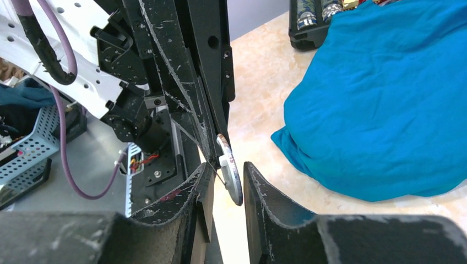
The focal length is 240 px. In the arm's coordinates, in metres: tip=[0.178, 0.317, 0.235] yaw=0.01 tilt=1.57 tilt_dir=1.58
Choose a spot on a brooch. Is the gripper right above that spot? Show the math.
Brooch: pixel (231, 180)
Where the gripper would land: (227, 166)
Offset right in the image: about 0.008 m
Offset up in the image: about -0.018 m
Image right, in the arm's axes = (cos(yaw), sin(yaw)) = (cos(0.01), sin(0.01)) = (1.000, 0.010)
Image up, in the arm's axes = (-sin(yaw), cos(yaw)) = (-0.010, 1.000)
Move = offset right * image right + offset up * image up = 0.008 * (1.000, 0.010) + (-0.018) * (-0.010, 1.000) = (0.008, -0.018) m
Target = tip + move = (0.178, 0.317) + (0.008, -0.018) = (0.186, 0.299) m
Length of the move = sqrt(0.008^2 + (-0.018)^2) = 0.01970 m
Lined up (within 0.02 m)? 0.01970 < 0.02, so yes
